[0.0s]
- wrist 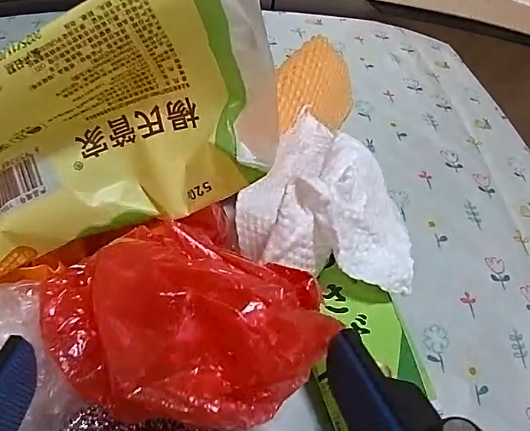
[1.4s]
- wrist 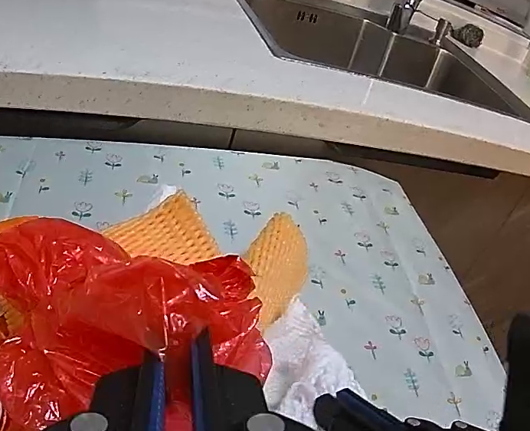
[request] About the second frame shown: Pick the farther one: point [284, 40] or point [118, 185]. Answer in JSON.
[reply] {"result": "point [284, 40]"}
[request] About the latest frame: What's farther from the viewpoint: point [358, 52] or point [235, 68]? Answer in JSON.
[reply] {"result": "point [358, 52]"}
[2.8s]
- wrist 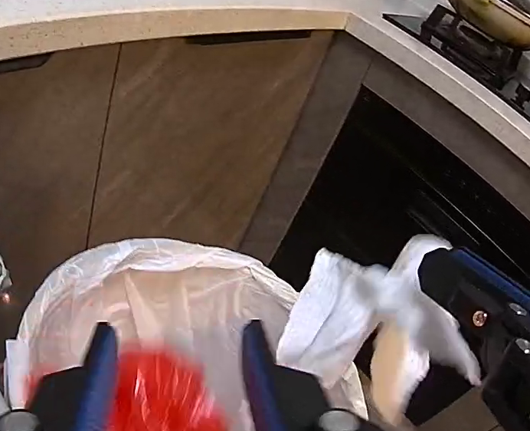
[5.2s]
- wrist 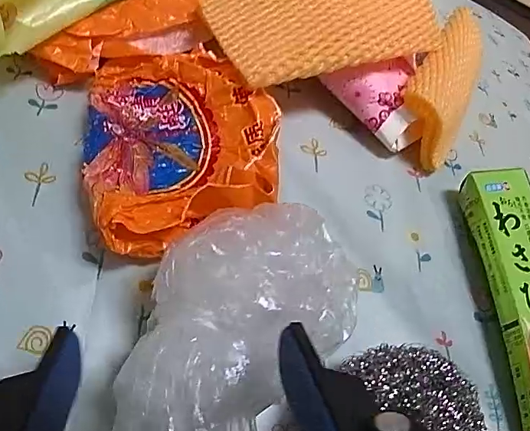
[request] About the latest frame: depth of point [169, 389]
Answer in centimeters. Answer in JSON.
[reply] {"result_cm": 11.5}
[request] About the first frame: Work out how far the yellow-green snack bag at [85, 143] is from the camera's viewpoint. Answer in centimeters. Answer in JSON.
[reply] {"result_cm": 17.5}
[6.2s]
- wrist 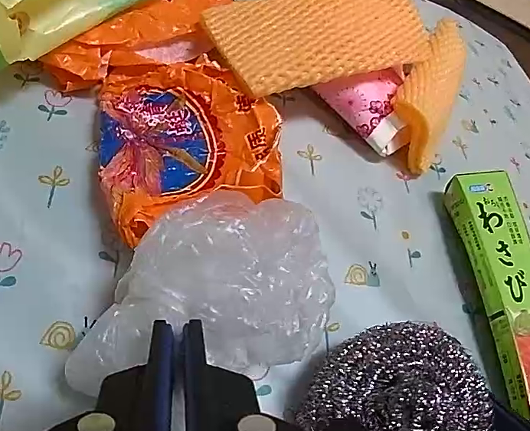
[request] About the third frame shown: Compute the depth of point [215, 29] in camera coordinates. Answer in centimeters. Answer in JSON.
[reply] {"result_cm": 62.6}
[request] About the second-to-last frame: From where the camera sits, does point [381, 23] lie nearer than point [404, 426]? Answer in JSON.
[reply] {"result": false}
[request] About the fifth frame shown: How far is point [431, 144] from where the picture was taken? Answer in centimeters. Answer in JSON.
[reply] {"result_cm": 27.4}
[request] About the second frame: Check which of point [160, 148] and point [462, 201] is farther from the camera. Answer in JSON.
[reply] {"result": "point [462, 201]"}
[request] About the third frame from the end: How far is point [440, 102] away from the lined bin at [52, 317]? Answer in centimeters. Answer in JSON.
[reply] {"result_cm": 76.0}
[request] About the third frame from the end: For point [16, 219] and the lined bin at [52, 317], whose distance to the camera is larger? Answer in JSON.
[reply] {"result": "point [16, 219]"}
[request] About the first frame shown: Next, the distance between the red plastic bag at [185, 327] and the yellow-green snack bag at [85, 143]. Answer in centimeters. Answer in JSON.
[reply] {"result_cm": 9.6}
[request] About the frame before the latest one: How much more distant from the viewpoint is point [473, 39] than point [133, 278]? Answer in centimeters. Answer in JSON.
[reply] {"result_cm": 11.2}
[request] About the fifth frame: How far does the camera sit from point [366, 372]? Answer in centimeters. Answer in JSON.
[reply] {"result_cm": 16.0}
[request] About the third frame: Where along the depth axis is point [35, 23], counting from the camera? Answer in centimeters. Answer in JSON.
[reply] {"result_cm": 41.4}
